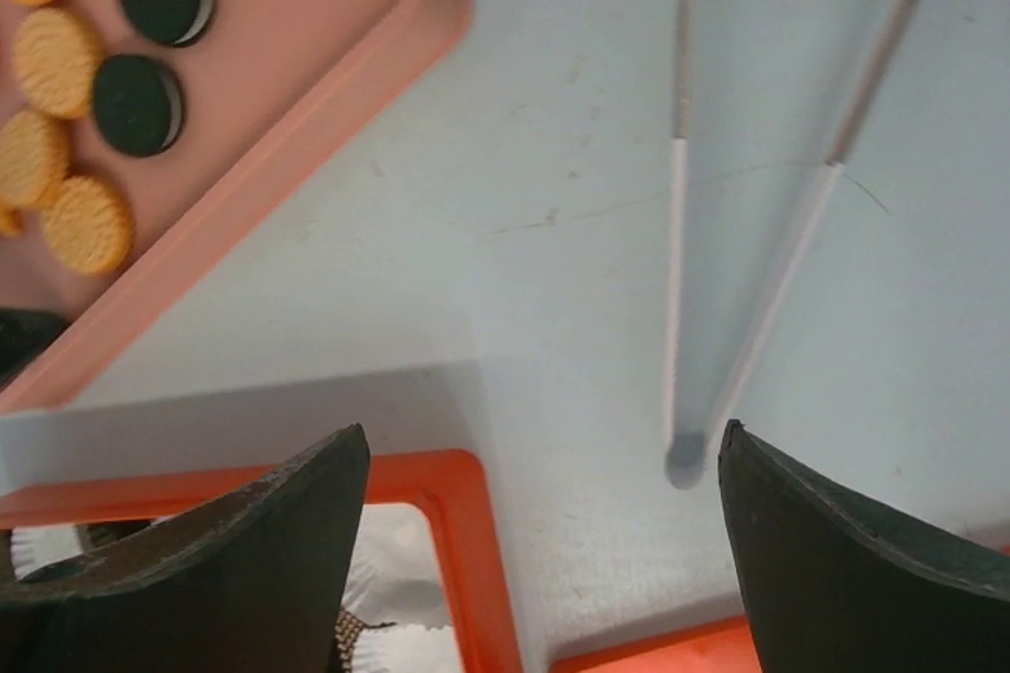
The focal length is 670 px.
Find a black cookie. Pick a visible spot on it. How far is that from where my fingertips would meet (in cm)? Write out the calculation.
Where the fingertips would meet: pixel (540, 444), depth ≈ 14.9 cm
Black cookie: pixel (135, 85), depth ≈ 31.2 cm
Forward = object depth - fingertip depth = 31.2 - 14.9 = 16.3 cm
Right of the fingertips ≈ -19.4 cm
Down from the fingertips ≈ -15.1 cm
Distance = sqrt(forward^2 + right^2 + down^2) = sqrt(16.3^2 + (-19.4)^2 + (-15.1)^2) = 29.5 cm
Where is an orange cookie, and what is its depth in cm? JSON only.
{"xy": [90, 217], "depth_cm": 33.3}
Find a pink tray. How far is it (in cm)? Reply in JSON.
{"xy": [299, 65], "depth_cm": 30.3}
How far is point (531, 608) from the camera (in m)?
0.344
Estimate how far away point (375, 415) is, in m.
0.344
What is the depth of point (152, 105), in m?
0.312
